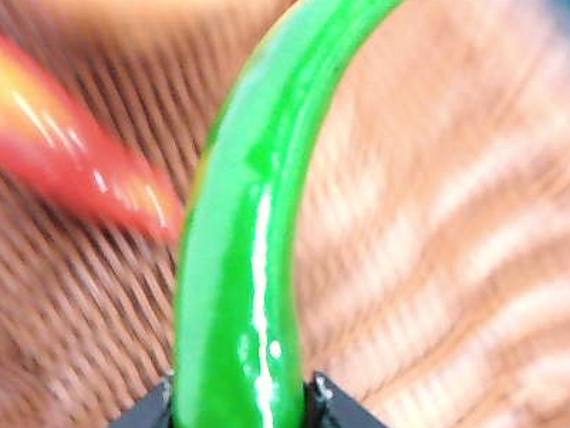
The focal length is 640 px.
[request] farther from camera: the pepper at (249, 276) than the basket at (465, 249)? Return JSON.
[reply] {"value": false}
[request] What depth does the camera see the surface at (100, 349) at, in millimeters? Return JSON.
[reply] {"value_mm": 212}
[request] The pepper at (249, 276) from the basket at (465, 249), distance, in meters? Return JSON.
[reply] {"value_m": 0.123}
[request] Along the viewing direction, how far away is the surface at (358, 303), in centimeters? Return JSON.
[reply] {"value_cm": 21.7}
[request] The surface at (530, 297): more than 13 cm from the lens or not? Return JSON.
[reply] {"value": true}
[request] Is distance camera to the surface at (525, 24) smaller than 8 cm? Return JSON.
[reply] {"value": false}
